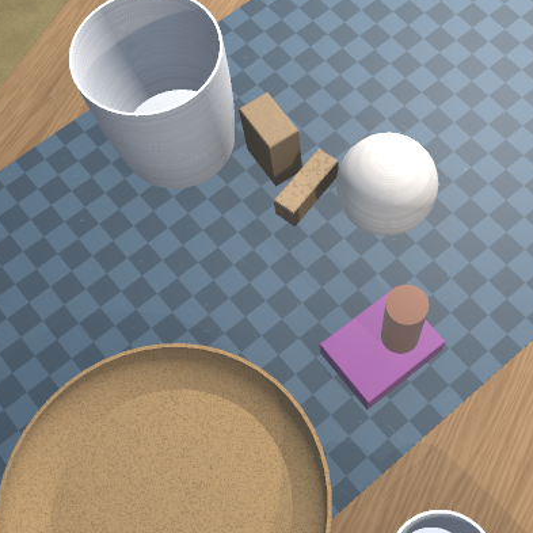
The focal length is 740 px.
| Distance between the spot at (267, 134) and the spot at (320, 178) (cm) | 4.8cm |
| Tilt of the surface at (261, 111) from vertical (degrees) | 90 deg |
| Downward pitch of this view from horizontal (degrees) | 66 deg |
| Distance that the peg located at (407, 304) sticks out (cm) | 5.6cm |
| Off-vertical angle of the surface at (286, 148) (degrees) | 0 deg |
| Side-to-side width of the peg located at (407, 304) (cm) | 2.4cm |
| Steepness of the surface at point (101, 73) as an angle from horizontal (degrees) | 88 deg |
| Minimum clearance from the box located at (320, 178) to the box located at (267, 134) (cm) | 0.6cm |
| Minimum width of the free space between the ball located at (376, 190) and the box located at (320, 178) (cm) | 1.0cm |
